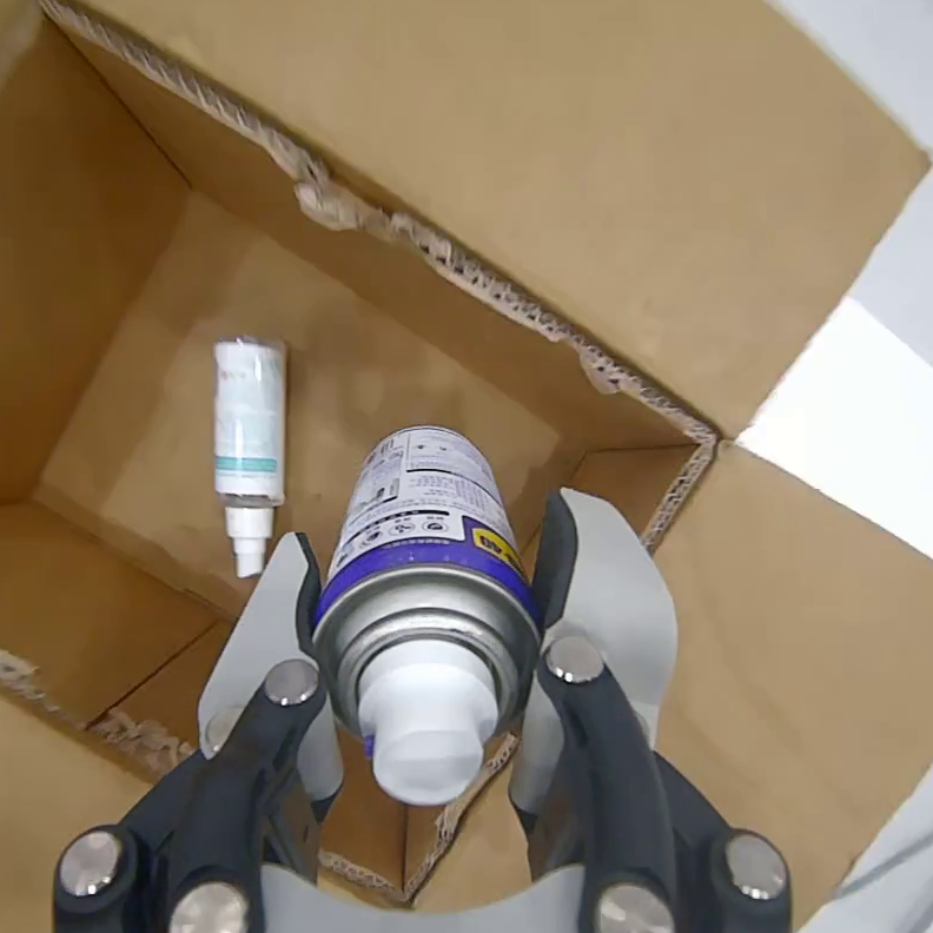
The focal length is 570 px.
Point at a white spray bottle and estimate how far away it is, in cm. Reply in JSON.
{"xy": [249, 427], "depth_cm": 31.5}
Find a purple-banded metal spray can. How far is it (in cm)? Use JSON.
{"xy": [418, 611], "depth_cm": 9.5}
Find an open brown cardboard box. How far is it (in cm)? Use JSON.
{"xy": [535, 125], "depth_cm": 19.1}
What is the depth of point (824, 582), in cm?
21.4
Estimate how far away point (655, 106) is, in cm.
19.0
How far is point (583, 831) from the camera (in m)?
0.068
